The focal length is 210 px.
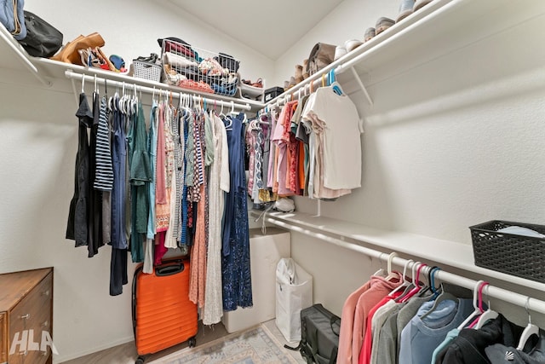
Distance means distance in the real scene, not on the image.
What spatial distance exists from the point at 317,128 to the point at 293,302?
4.44ft

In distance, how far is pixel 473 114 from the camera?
96 cm

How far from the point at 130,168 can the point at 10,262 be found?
1.01 metres

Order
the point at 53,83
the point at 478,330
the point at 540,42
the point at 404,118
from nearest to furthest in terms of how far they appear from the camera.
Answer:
the point at 478,330, the point at 540,42, the point at 404,118, the point at 53,83

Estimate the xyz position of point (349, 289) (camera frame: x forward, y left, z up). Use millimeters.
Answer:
(1508, -544, -757)

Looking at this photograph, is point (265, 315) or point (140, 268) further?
point (265, 315)

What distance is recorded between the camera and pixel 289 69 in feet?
7.28

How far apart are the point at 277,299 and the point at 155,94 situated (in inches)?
76.0

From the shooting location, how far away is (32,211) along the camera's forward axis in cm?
142

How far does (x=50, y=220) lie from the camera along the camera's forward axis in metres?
1.47

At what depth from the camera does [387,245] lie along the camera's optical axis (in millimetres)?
1002

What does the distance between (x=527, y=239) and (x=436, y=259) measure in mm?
260

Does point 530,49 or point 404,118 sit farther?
point 404,118

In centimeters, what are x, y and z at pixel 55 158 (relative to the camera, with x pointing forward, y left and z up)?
(148, 150, 16)

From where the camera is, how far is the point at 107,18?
1.60 metres

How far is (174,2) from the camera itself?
181 centimetres

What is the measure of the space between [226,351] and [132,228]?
3.71ft

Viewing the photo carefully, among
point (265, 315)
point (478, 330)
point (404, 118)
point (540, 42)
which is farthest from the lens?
point (265, 315)

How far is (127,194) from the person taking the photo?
137cm

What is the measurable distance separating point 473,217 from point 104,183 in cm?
186

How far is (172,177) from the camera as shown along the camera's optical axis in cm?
143

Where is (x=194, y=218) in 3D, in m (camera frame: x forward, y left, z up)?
(1.55, 0.56, -0.27)

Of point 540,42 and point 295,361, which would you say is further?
point 295,361
